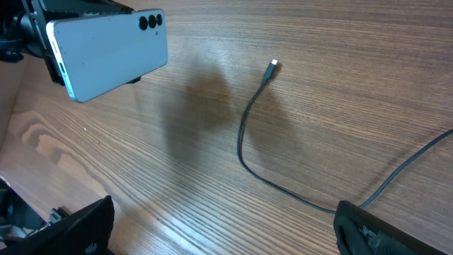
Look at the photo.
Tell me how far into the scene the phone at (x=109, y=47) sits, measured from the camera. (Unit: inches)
That's 8.8 inches.
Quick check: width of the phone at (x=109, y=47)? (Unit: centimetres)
6.9 centimetres, roughly.
